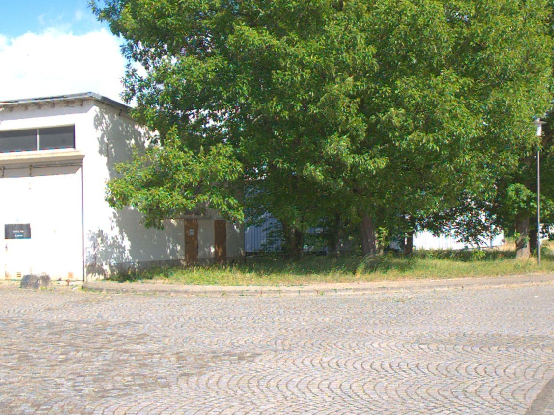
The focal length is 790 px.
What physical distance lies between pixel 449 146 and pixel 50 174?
12917mm

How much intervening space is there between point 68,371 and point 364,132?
16.8 m

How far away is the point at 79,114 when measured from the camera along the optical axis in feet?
84.1

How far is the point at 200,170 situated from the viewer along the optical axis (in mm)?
22333

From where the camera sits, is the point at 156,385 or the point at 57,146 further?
the point at 57,146

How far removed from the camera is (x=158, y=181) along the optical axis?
22854 millimetres

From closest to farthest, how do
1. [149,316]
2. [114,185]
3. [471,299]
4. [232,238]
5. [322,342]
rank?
1. [322,342]
2. [149,316]
3. [471,299]
4. [114,185]
5. [232,238]

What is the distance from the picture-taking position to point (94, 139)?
25379 mm

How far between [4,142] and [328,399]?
25.9 metres

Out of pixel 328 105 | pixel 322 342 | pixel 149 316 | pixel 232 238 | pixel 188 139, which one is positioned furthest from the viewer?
pixel 232 238

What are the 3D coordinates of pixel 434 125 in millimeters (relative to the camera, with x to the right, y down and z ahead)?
(4214, -2102, 21030)

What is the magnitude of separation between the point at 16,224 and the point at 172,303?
10567 millimetres

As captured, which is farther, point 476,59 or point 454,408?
point 476,59

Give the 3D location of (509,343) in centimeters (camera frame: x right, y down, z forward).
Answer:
(316, 177, 1058)

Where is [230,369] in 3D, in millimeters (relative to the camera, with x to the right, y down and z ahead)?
(-529, 1768, 9060)

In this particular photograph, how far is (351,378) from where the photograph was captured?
8.32 meters

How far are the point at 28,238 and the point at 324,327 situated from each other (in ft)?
54.0

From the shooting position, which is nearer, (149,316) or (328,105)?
(149,316)

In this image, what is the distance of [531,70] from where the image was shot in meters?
23.3

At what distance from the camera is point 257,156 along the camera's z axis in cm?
2298

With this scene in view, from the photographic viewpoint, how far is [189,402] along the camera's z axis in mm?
7360

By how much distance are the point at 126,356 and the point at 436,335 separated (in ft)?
14.6

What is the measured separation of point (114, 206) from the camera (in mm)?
23018
